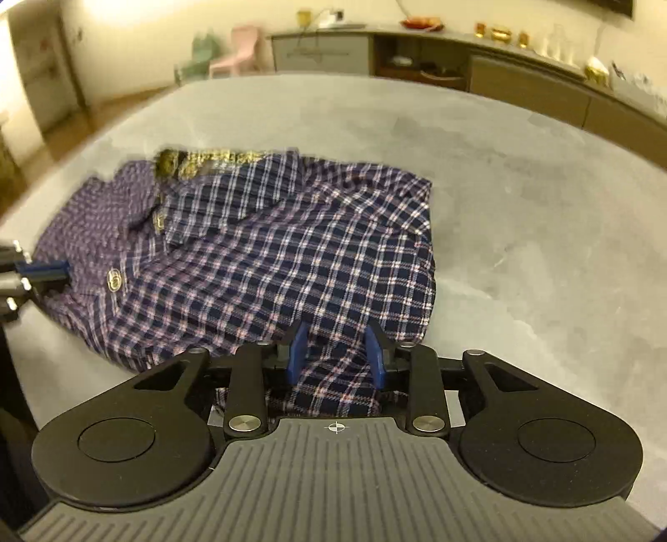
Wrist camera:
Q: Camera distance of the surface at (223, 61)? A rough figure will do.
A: 177 cm
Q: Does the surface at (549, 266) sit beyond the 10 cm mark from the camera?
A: Yes
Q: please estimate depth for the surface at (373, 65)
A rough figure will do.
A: 124 cm
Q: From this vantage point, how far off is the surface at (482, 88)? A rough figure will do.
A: 103 cm
